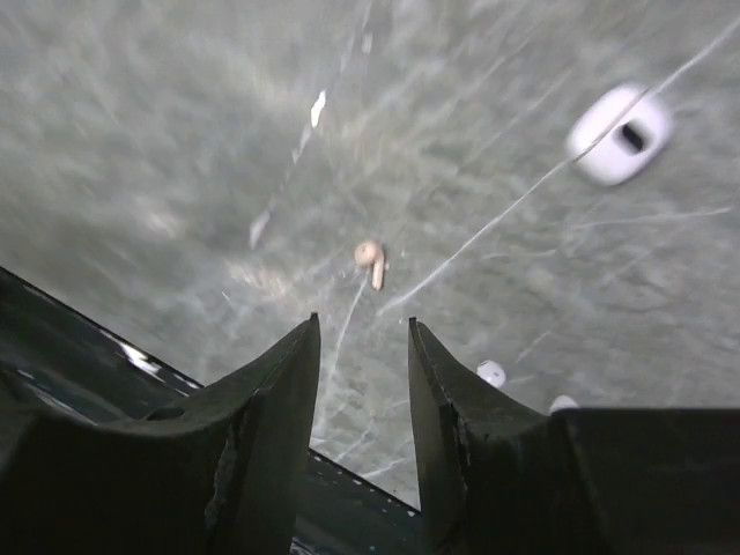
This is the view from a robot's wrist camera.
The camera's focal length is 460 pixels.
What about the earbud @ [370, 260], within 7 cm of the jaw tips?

no

